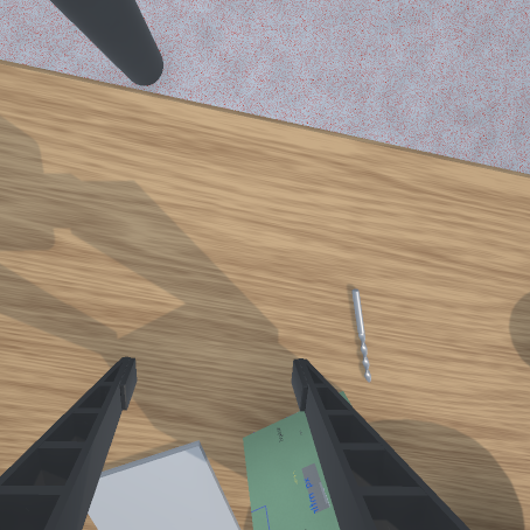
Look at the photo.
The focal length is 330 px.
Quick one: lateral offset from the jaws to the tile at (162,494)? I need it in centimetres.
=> 3.1 cm to the left
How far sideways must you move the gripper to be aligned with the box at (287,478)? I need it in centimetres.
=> 3.4 cm to the right
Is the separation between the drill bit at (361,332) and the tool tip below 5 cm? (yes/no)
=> no
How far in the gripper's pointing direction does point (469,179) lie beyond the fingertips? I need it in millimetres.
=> 18 mm
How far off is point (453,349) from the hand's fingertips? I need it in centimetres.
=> 13.1 cm
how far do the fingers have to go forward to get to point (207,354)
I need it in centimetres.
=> 1.0 cm
